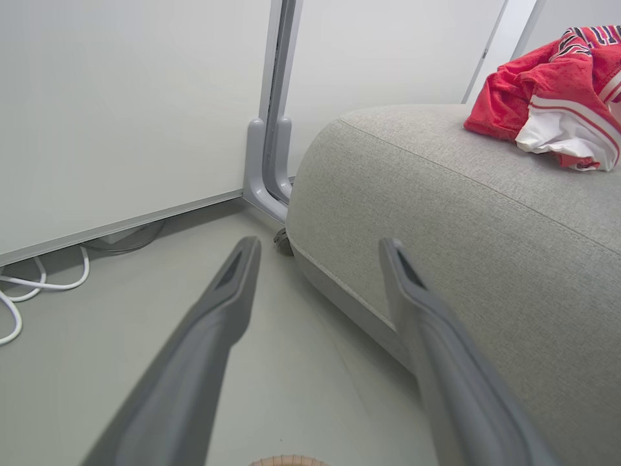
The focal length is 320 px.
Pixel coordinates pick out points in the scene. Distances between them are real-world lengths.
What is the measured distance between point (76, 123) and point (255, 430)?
0.474m

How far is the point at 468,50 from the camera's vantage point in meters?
1.126

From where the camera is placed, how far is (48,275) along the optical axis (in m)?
0.536

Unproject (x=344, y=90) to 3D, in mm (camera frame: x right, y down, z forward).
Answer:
(89, -366, 796)

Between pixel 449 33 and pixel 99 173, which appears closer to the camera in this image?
pixel 99 173

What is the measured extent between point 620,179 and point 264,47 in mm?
582

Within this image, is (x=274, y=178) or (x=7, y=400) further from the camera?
(x=274, y=178)

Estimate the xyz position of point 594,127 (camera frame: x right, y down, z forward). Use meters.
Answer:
(0.316, -0.118, 0.317)

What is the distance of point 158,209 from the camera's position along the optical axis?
1.985 ft

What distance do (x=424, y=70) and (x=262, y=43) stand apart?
656 mm

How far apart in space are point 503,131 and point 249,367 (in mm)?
470

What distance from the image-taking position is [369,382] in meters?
0.482

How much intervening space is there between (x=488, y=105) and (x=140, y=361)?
22.57 inches

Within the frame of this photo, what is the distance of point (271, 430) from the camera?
1.339 feet

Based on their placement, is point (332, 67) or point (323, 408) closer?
point (323, 408)

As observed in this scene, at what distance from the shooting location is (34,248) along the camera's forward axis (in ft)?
1.589

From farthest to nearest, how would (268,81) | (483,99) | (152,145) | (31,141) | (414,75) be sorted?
(414,75), (268,81), (152,145), (31,141), (483,99)

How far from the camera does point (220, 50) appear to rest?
1.723 feet

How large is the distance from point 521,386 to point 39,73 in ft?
2.141

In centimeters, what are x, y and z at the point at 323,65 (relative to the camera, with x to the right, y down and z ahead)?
(3.0, -37.9, 70.0)

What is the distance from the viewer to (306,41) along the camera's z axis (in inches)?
24.98

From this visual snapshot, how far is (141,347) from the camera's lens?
46.9 cm

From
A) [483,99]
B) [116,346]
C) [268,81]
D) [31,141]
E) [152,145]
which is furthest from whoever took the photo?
[268,81]
